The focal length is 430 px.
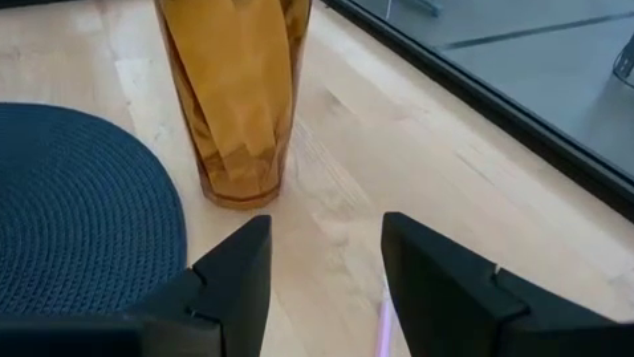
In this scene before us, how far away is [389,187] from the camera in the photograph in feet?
1.060

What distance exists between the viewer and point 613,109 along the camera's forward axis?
2119 millimetres

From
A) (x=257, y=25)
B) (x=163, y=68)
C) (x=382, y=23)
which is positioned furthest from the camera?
(x=382, y=23)

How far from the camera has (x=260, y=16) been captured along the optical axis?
0.197 metres

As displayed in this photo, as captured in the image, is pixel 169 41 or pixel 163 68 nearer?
pixel 169 41

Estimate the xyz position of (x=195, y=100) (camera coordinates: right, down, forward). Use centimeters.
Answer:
(-6.9, -4.4, 23.7)

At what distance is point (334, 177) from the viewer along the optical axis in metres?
0.327

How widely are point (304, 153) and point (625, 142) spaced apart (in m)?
2.059

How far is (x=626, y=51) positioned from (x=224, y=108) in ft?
9.126

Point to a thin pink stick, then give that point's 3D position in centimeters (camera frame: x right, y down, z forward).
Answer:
[382, 340], at (3.4, 8.5, 23.3)

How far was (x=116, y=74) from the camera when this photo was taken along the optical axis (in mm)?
417

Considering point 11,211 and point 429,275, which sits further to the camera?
point 11,211

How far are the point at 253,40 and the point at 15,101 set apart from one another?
0.295m

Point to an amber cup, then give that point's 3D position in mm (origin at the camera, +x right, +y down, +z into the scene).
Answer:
(232,63), at (-43, -59, 215)

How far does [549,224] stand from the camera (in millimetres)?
308

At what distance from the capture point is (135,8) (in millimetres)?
546

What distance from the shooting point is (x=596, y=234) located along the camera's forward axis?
305mm

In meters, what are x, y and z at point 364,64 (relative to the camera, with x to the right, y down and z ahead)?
(0.050, -0.124, 0.464)

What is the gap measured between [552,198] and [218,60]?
0.853ft
